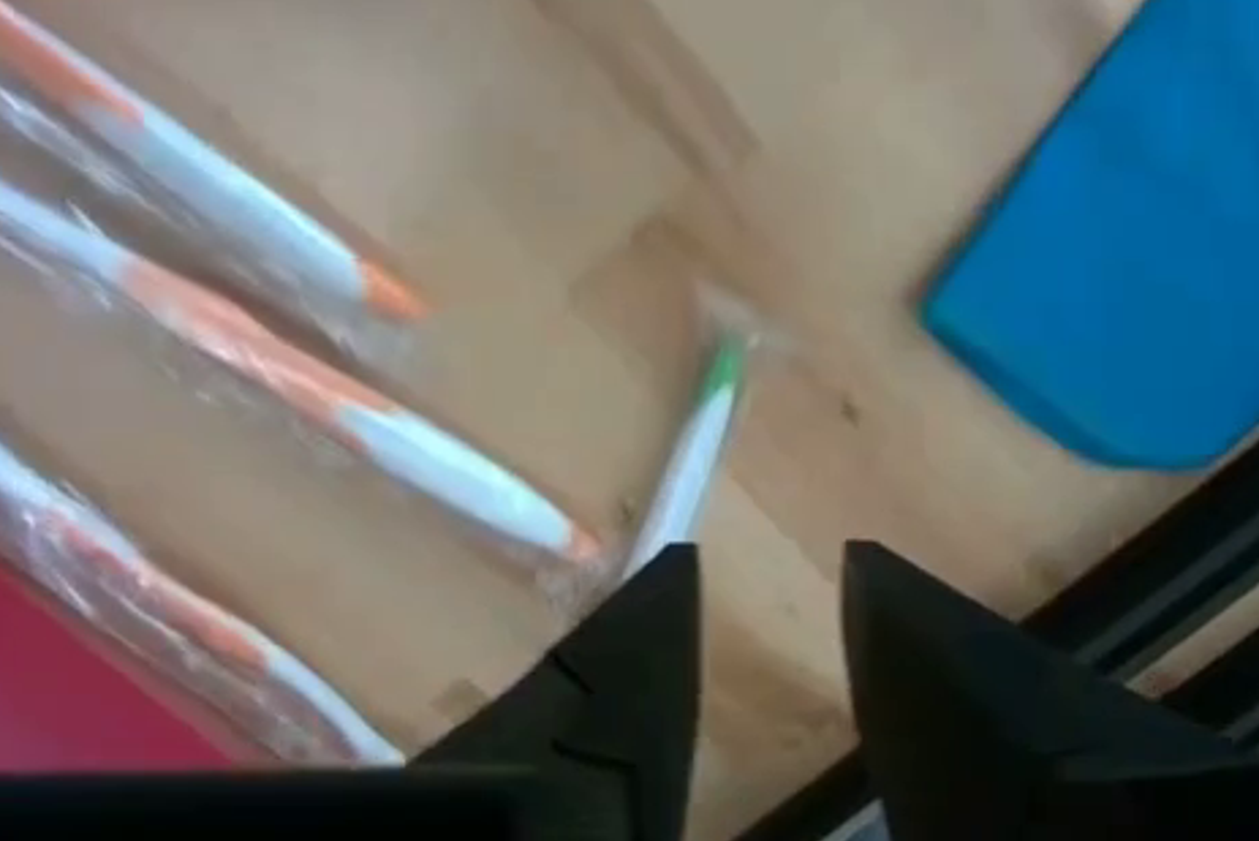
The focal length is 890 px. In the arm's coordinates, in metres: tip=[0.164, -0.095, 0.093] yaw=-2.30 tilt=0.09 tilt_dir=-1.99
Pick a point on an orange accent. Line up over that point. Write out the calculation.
Orange accent: at (210, 322)
Spot straight below the gripper: (708, 371)
Offset right in the picture ≈ -0.107 m
Offset up in the picture ≈ 0.015 m
Picture right, in the arm's axes = (cos(yaw), sin(yaw)) = (cos(-2.30), sin(-2.30)) = (-0.666, -0.746)
Picture up, in the arm's axes = (-sin(yaw), cos(yaw)) = (0.746, -0.666)
Move = offset right · picture right + offset up · picture up = -0.107 · (-0.666, -0.746) + 0.015 · (0.746, -0.666) = (0.082, 0.070) m
Goal = tip + move = (0.164, -0.095) + (0.082, 0.070) = (0.246, -0.025) m
Distance to move = √(0.082² + 0.070²) = 0.108 m
Lined up before moving (within 0.02 m)? 0.108 ≥ 0.02, so no
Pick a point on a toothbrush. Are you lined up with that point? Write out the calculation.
Toothbrush: at (417, 453)
Spot straight below the gripper: (708, 371)
Offset right in the picture ≈ -0.066 m
Offset up in the picture ≈ -0.016 m
Picture right, in the arm's axes = (cos(yaw), sin(yaw)) = (cos(-2.30), sin(-2.30)) = (-0.666, -0.746)
Picture up, in the arm's axes = (-sin(yaw), cos(yaw)) = (0.746, -0.666)
Move = offset right · picture right + offset up · picture up = -0.066 · (-0.666, -0.746) + (-0.016) · (0.746, -0.666) = (0.032, 0.060) m
Goal = tip + move = (0.164, -0.095) + (0.032, 0.060) = (0.196, -0.035) m
Distance to move = √(0.032² + 0.060²) = 0.068 m
Lined up (within 0.02 m)? 0.068 ≥ 0.02, so no
